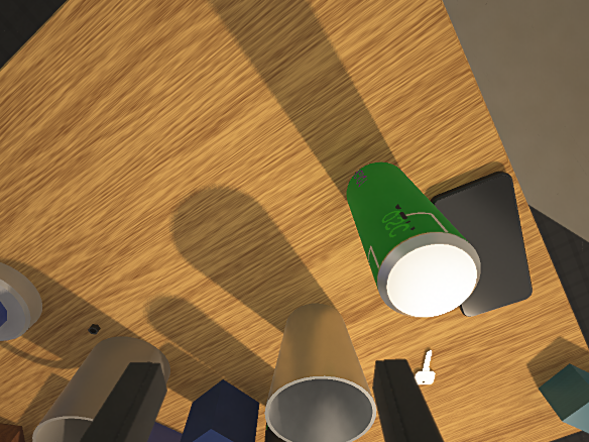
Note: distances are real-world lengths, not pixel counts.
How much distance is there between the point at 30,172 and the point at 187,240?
0.461 ft

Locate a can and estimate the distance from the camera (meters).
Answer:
[409, 243], 0.162 meters

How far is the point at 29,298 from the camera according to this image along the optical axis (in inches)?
13.02

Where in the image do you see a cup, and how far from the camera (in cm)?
[319,401], 31.8 cm

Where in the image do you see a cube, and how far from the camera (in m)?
(220, 426), 0.350 m

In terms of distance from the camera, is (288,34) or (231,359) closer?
(288,34)

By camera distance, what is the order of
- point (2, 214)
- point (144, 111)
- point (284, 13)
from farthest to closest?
point (2, 214) > point (144, 111) > point (284, 13)

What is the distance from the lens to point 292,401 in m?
0.310

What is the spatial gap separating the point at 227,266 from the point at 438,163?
21.4 cm

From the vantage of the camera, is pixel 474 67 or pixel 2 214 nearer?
pixel 2 214

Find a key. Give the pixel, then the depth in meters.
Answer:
(426, 371), 0.381 meters

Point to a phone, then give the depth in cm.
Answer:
(492, 239), 29.9 cm

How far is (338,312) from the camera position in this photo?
34.6cm

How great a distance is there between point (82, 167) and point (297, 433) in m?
0.294

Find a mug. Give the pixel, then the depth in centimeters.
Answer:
(90, 394), 30.4 centimeters

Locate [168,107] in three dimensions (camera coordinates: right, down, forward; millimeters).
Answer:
(-98, -89, 262)

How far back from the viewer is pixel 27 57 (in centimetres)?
24.7

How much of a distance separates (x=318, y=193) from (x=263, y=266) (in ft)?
0.303

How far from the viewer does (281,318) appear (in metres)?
0.353

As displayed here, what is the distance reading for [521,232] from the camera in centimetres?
29.7

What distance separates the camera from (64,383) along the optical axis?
15.76 inches

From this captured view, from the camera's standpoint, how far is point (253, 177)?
0.285 metres

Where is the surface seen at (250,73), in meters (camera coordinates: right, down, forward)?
(-0.033, -0.111, 0.250)
